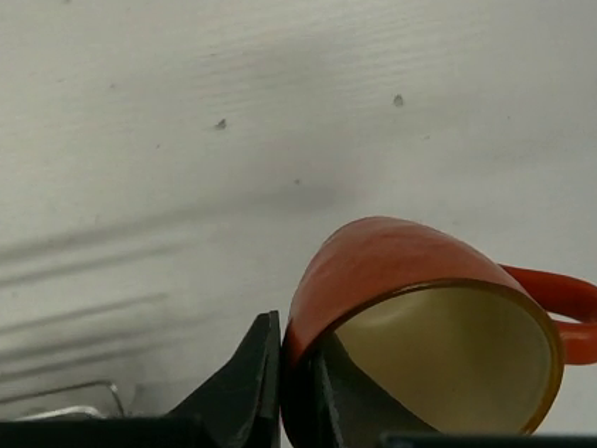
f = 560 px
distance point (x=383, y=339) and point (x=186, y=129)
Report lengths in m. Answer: Estimated: 0.129 m.
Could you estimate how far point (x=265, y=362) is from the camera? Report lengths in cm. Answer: It's roughly 10.2 cm from the lens.
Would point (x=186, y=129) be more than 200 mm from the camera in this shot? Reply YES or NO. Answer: YES.
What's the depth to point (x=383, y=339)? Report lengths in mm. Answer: I'd say 161 mm.
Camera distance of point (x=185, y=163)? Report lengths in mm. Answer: About 242 mm from the camera.
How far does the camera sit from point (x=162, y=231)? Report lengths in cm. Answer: About 24.9 cm.
